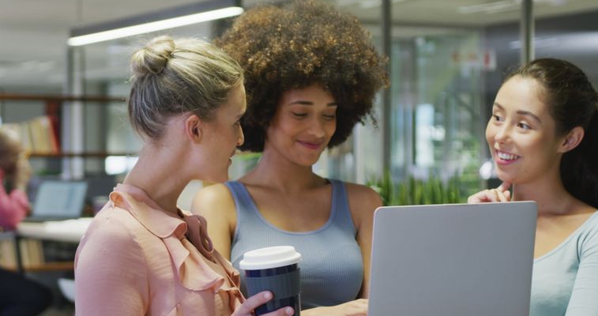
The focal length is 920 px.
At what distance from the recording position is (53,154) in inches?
284

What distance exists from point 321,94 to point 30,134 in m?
5.54

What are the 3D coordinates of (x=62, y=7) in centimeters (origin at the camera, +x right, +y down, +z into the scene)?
(-244, -156, 947)

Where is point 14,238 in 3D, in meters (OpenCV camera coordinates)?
(-1.88, 0.54, 6.07)

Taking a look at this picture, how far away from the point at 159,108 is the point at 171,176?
117 millimetres

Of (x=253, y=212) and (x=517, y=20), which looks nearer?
(x=253, y=212)

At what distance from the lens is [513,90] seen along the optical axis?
6.43 ft

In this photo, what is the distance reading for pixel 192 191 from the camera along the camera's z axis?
12.6 feet

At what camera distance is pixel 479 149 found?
5915 millimetres

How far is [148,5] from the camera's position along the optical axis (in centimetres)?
935

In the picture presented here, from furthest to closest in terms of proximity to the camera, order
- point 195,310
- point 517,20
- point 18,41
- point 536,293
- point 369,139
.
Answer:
point 18,41 > point 369,139 > point 517,20 > point 536,293 > point 195,310

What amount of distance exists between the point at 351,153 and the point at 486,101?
4.70 feet

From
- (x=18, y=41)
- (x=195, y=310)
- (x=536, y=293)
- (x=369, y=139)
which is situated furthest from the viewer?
(x=18, y=41)

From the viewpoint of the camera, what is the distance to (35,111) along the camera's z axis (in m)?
19.7

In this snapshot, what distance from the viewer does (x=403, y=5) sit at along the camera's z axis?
6.35 m

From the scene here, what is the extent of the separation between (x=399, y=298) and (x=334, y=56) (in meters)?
0.81

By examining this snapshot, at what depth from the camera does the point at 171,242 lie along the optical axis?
1.48m

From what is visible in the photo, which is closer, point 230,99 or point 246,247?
point 230,99

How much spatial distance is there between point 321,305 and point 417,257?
0.49 meters

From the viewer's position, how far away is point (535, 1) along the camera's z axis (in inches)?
212

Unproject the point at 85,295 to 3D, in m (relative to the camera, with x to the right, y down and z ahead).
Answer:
(-0.32, 0.21, 1.37)

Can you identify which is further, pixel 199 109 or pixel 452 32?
pixel 452 32

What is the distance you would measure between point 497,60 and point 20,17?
20.4ft
